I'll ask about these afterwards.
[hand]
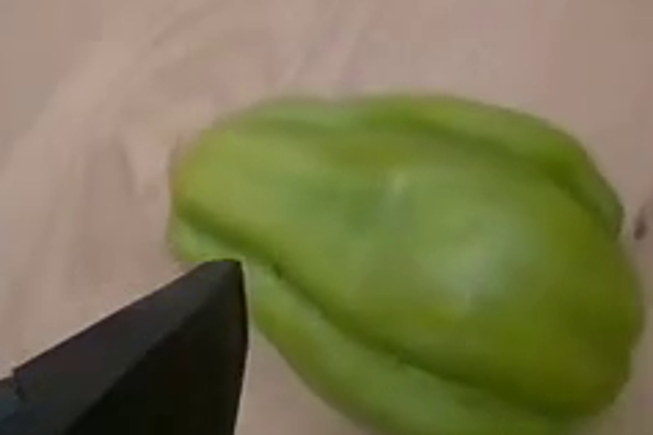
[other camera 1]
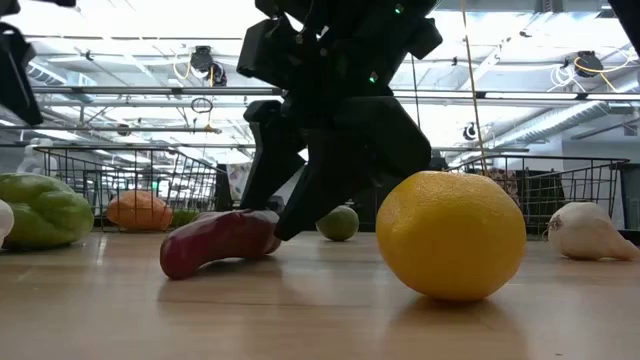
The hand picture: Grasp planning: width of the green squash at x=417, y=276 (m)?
0.094 m

